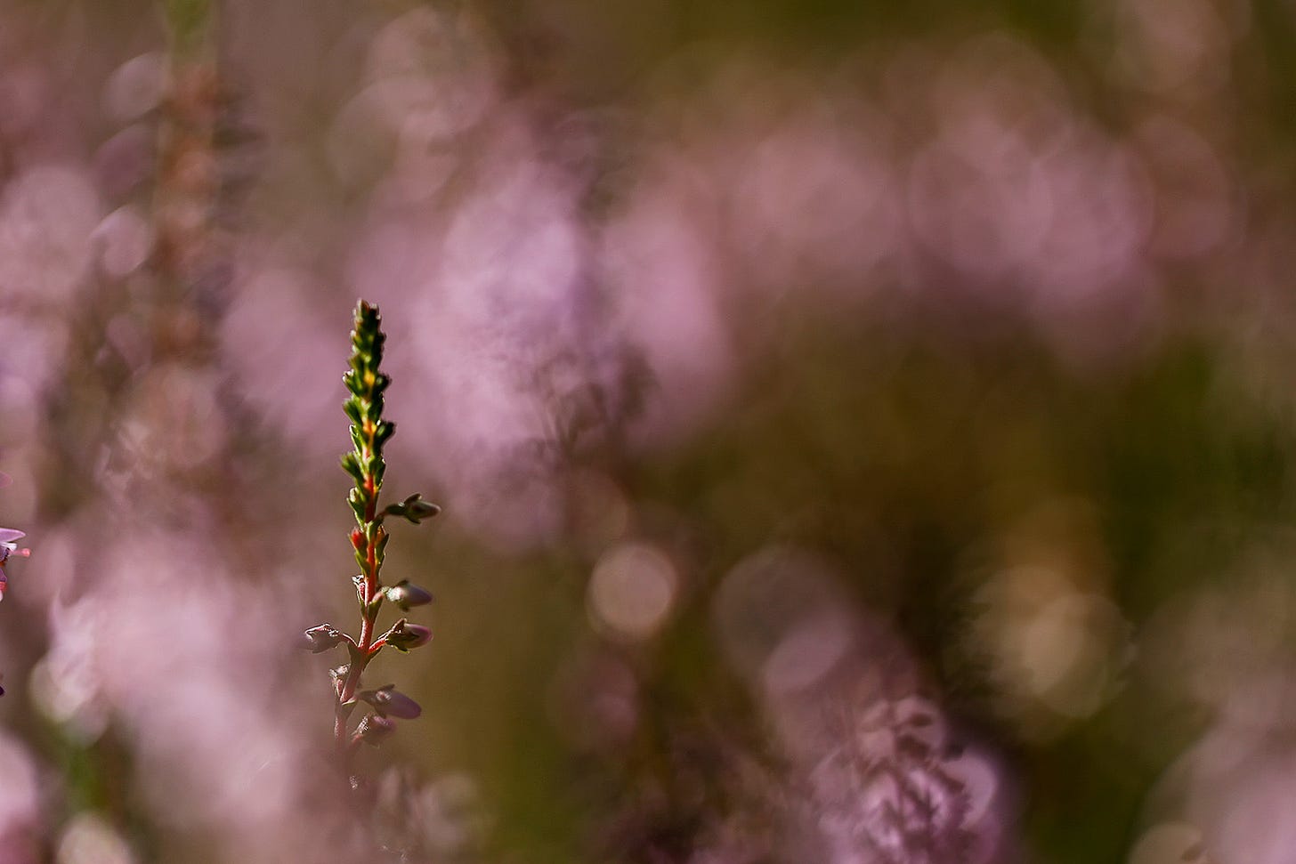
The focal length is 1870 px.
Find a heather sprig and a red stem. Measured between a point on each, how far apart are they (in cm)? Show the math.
Heather sprig: at (372, 553), depth ≈ 17.9 cm
Red stem: at (364, 611), depth ≈ 17.7 cm
Gap in the image plane ≈ 0.5 cm
Depth gap = 17.9 − 17.7 = 0.2 cm
Distance = √(gap in the image plane² + depth gap²) = √(0.5² + 0.2²) = 0.5 cm
